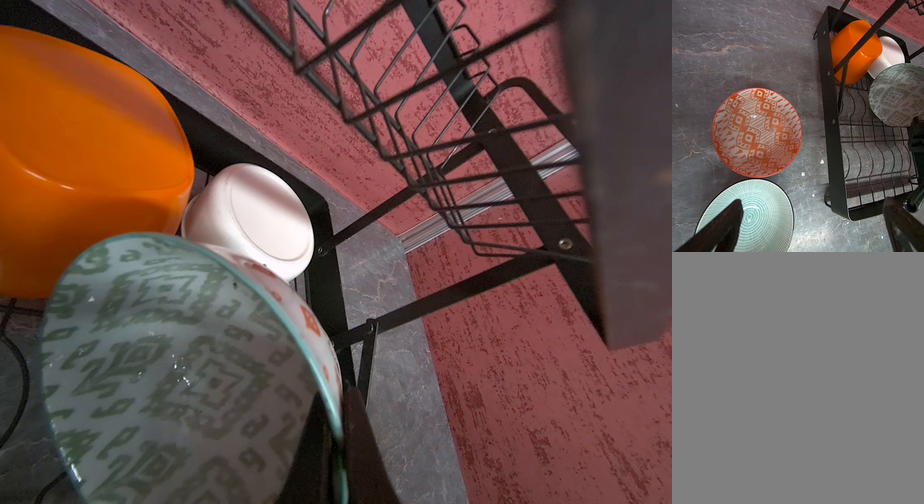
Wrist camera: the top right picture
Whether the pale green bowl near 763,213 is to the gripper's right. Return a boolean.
false
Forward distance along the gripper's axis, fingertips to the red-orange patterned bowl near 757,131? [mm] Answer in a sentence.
The approach-axis offset between the TCP and the red-orange patterned bowl near 757,131 is 147 millimetres.
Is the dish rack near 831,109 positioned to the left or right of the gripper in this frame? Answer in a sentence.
The dish rack near 831,109 is positioned to the gripper's right.
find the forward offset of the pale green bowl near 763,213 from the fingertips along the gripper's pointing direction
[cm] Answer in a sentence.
Looking down the gripper's axis, the fingertips are behind the pale green bowl near 763,213 by 8.2 centimetres.
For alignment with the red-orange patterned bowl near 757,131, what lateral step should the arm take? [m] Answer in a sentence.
Seen from the wrist camera, the red-orange patterned bowl near 757,131 is offset from the fingertips by 0.090 metres left.
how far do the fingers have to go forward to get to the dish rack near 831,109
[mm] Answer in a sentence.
The approach-axis offset between the TCP and the dish rack near 831,109 is 200 millimetres.
